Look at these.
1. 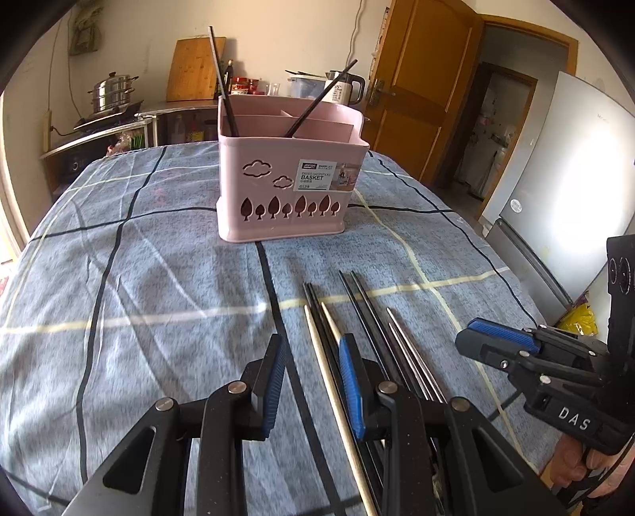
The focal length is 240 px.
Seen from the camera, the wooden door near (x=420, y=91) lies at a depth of 111 cm.
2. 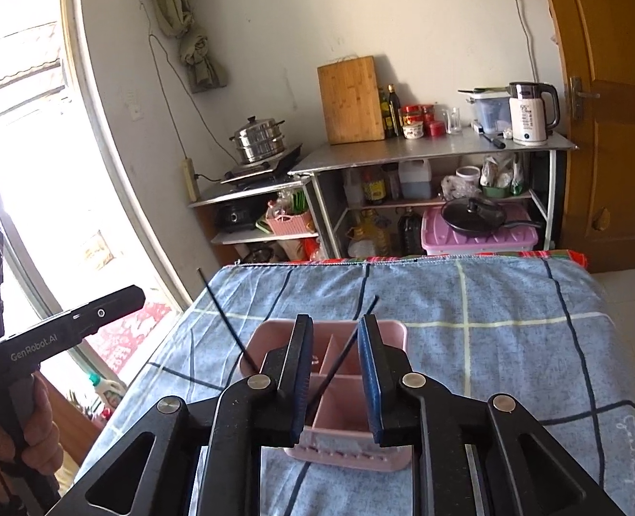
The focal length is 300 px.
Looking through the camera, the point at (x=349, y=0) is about 106 cm away.
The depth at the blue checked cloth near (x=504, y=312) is 36 cm.
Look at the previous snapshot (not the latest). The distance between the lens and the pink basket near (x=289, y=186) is 22 cm.
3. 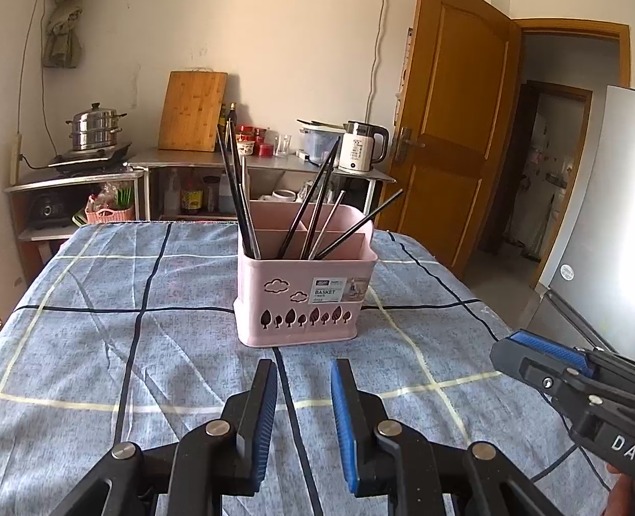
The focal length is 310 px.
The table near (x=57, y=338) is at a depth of 26 cm.
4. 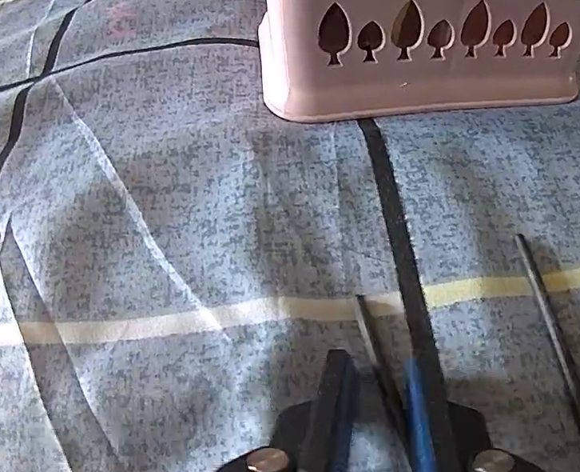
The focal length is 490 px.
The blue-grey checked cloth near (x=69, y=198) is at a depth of 17 cm.
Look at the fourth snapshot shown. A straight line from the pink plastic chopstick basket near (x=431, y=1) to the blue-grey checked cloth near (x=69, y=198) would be 15 cm long.
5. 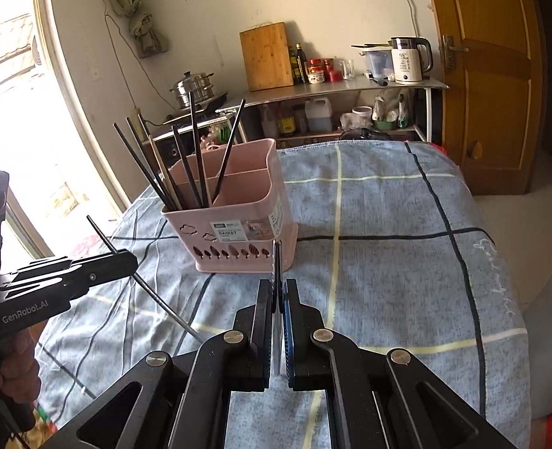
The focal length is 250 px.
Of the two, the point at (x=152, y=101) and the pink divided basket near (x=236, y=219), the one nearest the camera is the pink divided basket near (x=236, y=219).
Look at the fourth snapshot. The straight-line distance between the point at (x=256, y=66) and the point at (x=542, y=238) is 15 cm.
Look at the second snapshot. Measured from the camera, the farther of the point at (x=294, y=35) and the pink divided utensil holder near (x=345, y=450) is the point at (x=294, y=35).
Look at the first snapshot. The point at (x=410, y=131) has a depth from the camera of 133 cm.
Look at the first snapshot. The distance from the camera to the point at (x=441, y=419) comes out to 6 cm.
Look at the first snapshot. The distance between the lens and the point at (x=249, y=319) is 18 cm.
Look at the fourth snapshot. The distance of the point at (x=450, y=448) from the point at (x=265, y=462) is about 3 cm.
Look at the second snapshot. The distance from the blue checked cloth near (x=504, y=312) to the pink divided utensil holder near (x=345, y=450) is 29 cm.
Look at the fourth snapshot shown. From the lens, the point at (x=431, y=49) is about 18 cm away.
